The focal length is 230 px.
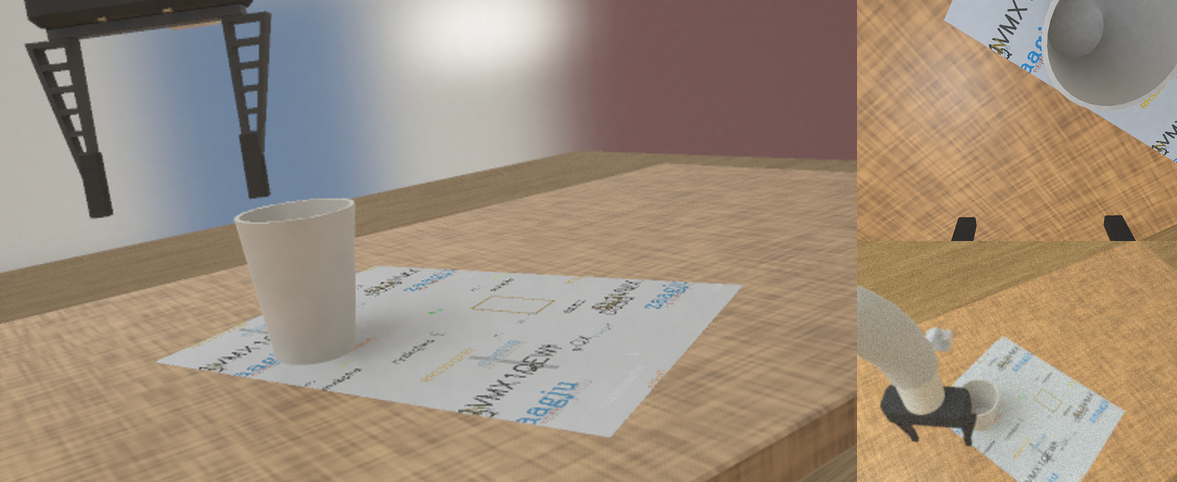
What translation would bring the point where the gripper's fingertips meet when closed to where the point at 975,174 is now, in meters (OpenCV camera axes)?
(-0.064, 0.003, 0.137)

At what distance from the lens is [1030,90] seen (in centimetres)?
23.6

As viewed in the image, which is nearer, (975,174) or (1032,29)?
(1032,29)

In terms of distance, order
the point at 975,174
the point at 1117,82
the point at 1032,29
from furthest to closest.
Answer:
the point at 975,174 > the point at 1032,29 > the point at 1117,82

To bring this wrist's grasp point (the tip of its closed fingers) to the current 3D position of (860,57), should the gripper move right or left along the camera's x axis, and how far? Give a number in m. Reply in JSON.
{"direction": "left", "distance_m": 0.163}

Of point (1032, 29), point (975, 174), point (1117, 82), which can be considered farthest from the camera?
point (975, 174)

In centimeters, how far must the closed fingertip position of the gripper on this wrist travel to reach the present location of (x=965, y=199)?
17.6

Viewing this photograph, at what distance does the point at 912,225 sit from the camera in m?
0.312

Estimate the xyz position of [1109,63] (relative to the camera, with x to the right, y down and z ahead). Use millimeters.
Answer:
(72, -44, 182)

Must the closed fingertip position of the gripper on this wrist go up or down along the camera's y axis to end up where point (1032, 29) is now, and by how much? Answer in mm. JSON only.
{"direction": "up", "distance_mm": 143}

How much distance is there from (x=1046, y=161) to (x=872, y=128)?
19.6cm

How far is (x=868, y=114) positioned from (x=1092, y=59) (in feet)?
0.760

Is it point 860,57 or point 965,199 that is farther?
point 965,199

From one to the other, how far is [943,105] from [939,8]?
3.60 inches

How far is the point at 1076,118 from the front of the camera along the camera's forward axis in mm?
249

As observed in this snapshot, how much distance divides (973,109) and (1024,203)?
13.9cm

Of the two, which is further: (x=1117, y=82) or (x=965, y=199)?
(x=965, y=199)

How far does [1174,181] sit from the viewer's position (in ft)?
0.933

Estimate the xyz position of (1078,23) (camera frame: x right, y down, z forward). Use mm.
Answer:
(55, -86, 207)

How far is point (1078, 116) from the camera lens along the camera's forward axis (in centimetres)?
24.8

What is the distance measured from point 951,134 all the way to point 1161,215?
11.36 inches

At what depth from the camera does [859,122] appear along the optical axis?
0.250 m

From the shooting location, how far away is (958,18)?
0.209 metres

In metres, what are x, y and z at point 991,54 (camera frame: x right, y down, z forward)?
(-0.024, -0.063, 0.222)

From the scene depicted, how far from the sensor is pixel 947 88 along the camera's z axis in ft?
0.772

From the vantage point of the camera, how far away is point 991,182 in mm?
283

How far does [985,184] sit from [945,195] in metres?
0.053
